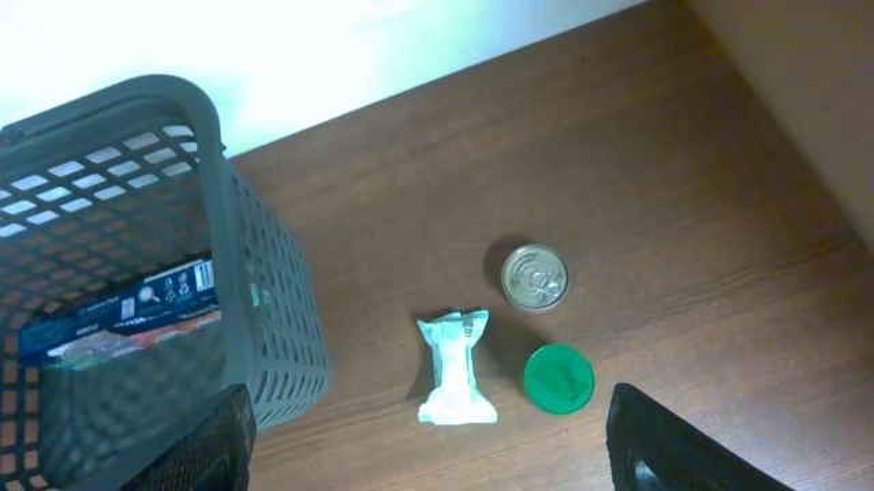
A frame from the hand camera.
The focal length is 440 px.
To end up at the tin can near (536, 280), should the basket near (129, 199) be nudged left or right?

right

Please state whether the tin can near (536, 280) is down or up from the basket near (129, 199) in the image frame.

down

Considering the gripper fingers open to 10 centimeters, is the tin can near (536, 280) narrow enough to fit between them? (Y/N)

Y

